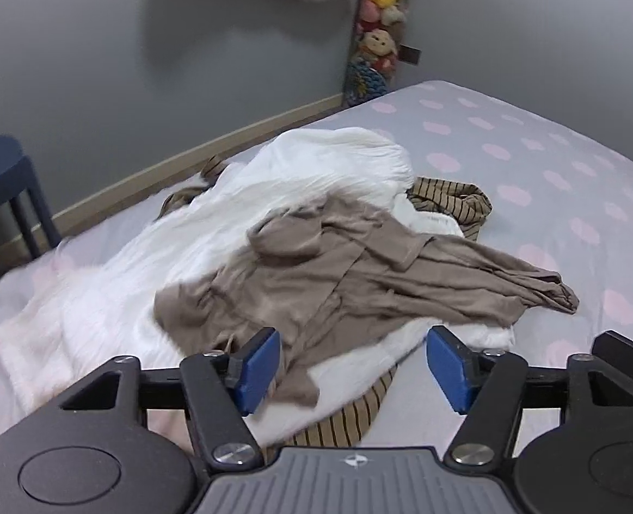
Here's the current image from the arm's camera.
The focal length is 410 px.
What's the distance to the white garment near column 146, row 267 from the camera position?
33.6 cm

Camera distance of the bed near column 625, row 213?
67.9 cm

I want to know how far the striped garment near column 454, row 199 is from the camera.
57.3 cm

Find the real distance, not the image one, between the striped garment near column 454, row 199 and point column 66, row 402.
57.3 cm

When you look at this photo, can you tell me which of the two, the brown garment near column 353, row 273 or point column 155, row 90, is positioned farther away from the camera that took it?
Point column 155, row 90

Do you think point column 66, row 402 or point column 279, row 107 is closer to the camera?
Point column 66, row 402

